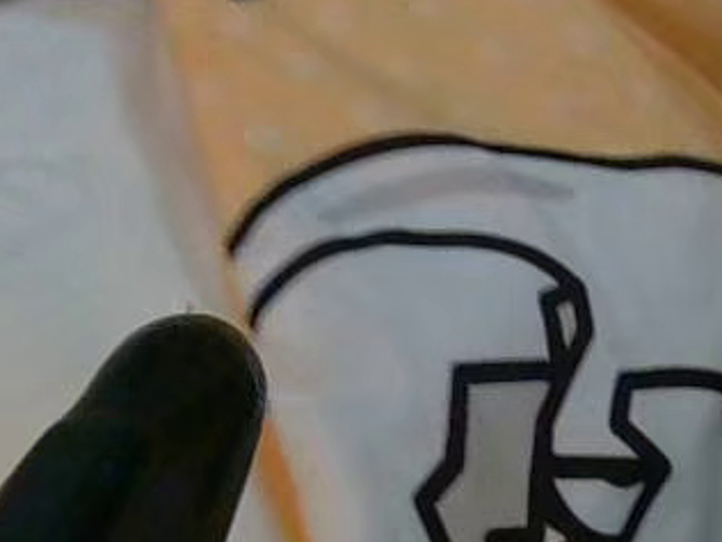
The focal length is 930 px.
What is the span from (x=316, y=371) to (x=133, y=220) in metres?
0.094

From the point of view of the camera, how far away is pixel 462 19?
0.963 feet

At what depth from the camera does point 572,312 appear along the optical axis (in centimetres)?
23.5

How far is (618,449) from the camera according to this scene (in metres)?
0.225

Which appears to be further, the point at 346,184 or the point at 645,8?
the point at 645,8

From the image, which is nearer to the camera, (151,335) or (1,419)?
(151,335)

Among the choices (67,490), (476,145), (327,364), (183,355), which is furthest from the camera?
(476,145)

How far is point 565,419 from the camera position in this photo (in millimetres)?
223

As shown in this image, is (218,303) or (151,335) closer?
(151,335)

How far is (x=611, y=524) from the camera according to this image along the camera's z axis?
21.8cm

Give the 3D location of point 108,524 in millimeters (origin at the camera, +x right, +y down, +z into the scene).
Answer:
(-18, 18, 68)

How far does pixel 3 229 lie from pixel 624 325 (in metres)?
0.177

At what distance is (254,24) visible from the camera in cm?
28.8

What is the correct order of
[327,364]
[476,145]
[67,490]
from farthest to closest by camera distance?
[476,145] > [327,364] > [67,490]

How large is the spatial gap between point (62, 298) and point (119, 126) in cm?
6.5

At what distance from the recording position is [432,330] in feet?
0.721

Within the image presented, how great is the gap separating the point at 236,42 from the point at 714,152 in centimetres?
15.0

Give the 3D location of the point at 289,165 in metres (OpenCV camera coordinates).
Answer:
(-0.018, -0.027, 0.247)

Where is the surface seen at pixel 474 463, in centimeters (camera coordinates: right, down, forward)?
(2.6, 4.4, 20.9)

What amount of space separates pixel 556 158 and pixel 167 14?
4.98 inches

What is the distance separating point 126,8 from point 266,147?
121 mm

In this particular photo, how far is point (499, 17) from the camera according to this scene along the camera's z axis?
29.5cm

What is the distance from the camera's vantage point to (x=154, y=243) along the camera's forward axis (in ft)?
0.870
